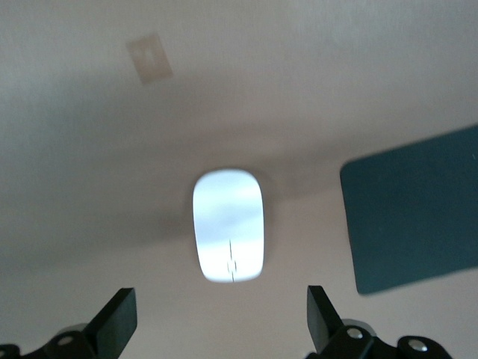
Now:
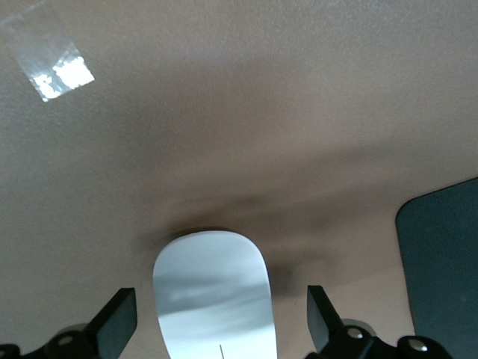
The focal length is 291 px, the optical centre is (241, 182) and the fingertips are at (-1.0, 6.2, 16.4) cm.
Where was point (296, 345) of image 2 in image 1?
[277, 251]
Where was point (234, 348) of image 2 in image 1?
[239, 246]
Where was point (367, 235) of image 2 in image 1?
[323, 181]
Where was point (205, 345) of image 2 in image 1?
[220, 243]
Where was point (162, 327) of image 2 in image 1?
[195, 233]
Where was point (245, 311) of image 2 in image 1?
[247, 222]
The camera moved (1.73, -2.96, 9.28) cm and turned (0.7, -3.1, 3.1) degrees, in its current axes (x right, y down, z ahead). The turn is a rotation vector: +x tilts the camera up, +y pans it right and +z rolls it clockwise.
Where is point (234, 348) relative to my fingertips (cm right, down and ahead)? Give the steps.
In image 1: (239, 246)
Lens distortion: small
Without the rotation = (239, 246) rotated by (-0.7, 3.1, -3.1) degrees = (258, 249)
Shift in y = 249 - 348 = -99 px
Pixels from centre = 249 - 182 = 67 px
Depth = (focal length × move down - pixels from centre × move ahead) / shift = (291 × (-2.96) - 67 × 9.28) / (-99) = (-861.36 - 621.76) / (-99) = -1483.12 / (-99) = 15.0 cm
Right of the camera = (x - centre x) × depth / focal length = (234 - 241) × 15.0 / 291 = -0.4 cm
Down from the camera = (y - centre y) × depth / focal length = (348 - 182) × 15.0 / 291 = 8.6 cm
Offset = (right, down, depth) - fingertips = (-0.4, 8.6, 15.0) - (-1.0, 6.2, 16.4) = (0.6, 2.4, -1.4) cm
Is that point where the fingertips would close? no
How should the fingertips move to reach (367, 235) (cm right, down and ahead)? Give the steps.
In image 1: (323, 181)
Lens distortion: small
Without the rotation = (323, 181) rotated by (-0.7, 3.1, -3.1) degrees = (340, 180)
Shift in y = 180 - 235 = -55 px
Pixels from centre = 180 - 182 = -2 px
Depth = (focal length × move down - pixels from centre × move ahead) / shift = (291 × (-2.96) - (-2) × 9.28) / (-55) = (-861.36 - (-18.56)) / (-55) = -842.8 / (-55) = 15.3 cm
Right of the camera = (x - centre x) × depth / focal length = (367 - 241) × 15.3 / 291 = 6.6 cm
Down from the camera = (y - centre y) × depth / focal length = (235 - 182) × 15.3 / 291 = 2.8 cm
Offset = (right, down, depth) - fingertips = (6.6, 2.8, 15.3) - (-1.0, 6.2, 16.4) = (7.6, -3.4, -1.1) cm
Is that point where the fingertips would close? no
